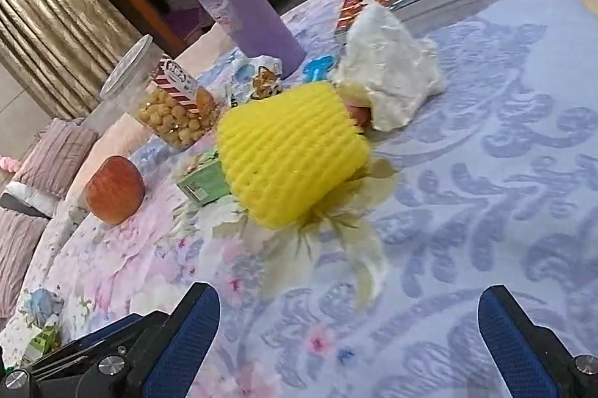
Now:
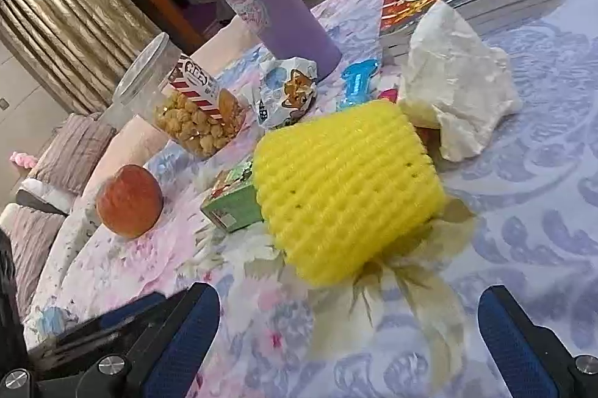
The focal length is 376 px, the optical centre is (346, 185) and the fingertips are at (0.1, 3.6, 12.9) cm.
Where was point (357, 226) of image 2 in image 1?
[295, 176]
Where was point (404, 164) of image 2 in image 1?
[331, 127]
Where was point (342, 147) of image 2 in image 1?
[283, 115]
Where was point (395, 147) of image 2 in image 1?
[325, 113]
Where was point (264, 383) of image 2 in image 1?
[225, 322]
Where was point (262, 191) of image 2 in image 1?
[222, 151]
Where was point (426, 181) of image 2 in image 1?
[350, 140]
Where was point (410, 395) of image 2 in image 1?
[339, 316]
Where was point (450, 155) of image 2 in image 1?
[380, 126]
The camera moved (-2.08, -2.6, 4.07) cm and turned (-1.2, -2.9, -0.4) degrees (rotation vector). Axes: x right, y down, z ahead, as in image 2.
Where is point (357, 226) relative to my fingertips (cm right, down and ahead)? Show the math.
In image 1: (295, 176)
Lens distortion: small
With the camera's turn undone = (295, 176) rotated by (1.2, 2.9, 0.4) degrees = (314, 168)
Parallax in y = 168 - 226 = -58 px
Pixels from centre = 168 - 185 = -17 px
Depth = (focal length * move down - pixels from centre * move ahead) / parallax = (376 * (-2.6) - (-17) * 4.07) / (-58) = (-977.6 - (-69.19)) / (-58) = -908.41 / (-58) = 15.7 cm
Right of the camera = (x - centre x) * depth / focal length = (357 - 346) * 15.7 / 376 = 0.5 cm
Down from the camera = (y - centre y) * depth / focal length = (226 - 185) * 15.7 / 376 = 1.7 cm
Offset = (right, down, depth) - fingertips = (0.5, 1.7, 15.7) - (0.1, 3.6, 12.9) = (0.4, -1.9, 2.8) cm
If I closed now, would that point be between the fingertips? no
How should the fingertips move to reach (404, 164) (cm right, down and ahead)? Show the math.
In image 1: (331, 127)
Lens distortion: small
With the camera's turn undone = (331, 127) rotated by (1.2, 2.9, 0.4) degrees = (350, 119)
Parallax in x = 350 - 404 = -54 px
Pixels from centre = 350 - 346 = 4 px
Depth = (focal length * move right - pixels from centre * move ahead) / parallax = (376 * (-2.08) - 4 * 4.07) / (-54) = (-782.08 - 16.28) / (-54) = -798.36 / (-54) = 14.8 cm
Right of the camera = (x - centre x) * depth / focal length = (404 - 346) * 14.8 / 376 = 2.3 cm
Down from the camera = (y - centre y) * depth / focal length = (164 - 185) * 14.8 / 376 = -0.8 cm
Offset = (right, down, depth) - fingertips = (2.3, -0.8, 14.8) - (0.1, 3.6, 12.9) = (2.2, -4.4, 1.9) cm
If I closed now, would that point be between the fingertips? no
